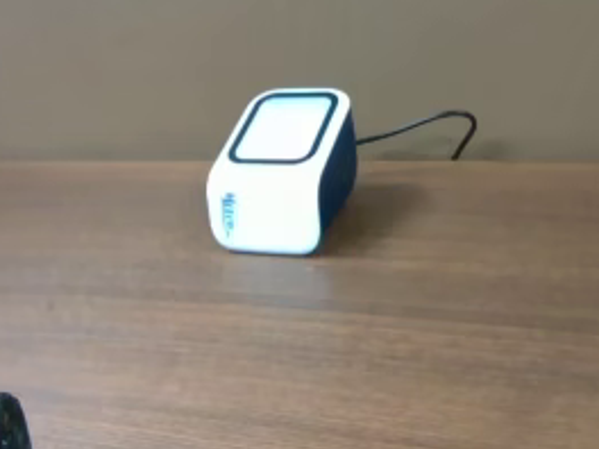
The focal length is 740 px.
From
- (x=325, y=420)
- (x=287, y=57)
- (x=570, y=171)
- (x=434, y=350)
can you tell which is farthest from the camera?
(x=287, y=57)

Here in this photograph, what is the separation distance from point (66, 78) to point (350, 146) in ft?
1.166

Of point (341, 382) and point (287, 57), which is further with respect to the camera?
point (287, 57)

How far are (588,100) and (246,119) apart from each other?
283 mm

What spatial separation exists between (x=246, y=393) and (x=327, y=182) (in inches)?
6.92

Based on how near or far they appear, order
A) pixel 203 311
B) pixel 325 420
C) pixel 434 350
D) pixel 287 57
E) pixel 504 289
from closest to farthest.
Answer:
pixel 325 420
pixel 434 350
pixel 504 289
pixel 203 311
pixel 287 57

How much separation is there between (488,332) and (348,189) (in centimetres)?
19.3

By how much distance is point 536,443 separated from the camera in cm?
34.7

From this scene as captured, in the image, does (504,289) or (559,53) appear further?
(559,53)

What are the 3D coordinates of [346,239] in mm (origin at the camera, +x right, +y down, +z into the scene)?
(37, 11, 554)

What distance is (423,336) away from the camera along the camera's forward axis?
434 mm

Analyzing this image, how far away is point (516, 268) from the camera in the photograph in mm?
478

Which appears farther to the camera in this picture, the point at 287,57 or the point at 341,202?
the point at 287,57

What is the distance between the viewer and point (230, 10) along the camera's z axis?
67.1cm

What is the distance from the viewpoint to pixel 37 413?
1.445 ft

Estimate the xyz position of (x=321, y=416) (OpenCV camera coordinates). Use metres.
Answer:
(0.013, 0.099, 0.392)

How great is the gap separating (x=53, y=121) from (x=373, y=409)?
21.77 inches

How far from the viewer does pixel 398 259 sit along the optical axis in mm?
514

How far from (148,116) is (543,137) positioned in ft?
1.286

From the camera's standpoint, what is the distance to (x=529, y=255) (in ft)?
1.605

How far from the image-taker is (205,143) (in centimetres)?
75.2

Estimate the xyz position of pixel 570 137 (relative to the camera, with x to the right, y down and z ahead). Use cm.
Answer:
(23.3, -7.4, 60.5)

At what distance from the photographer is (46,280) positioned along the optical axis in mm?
580
